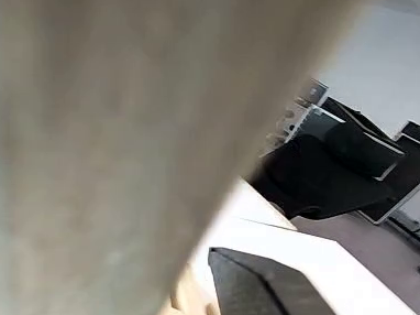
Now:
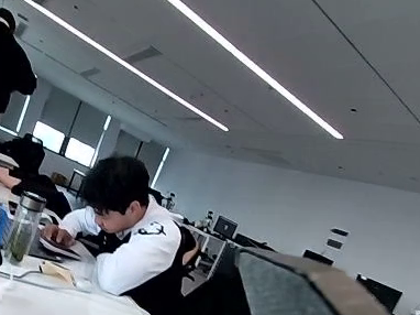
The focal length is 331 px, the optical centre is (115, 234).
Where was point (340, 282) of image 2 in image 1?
on the gripper
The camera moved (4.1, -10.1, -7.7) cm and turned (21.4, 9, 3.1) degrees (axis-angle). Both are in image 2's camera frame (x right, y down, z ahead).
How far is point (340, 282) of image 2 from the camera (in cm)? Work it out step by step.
In image 1: it moves with the camera, so can't triangulate
Estimated depth ~ 6.9 cm
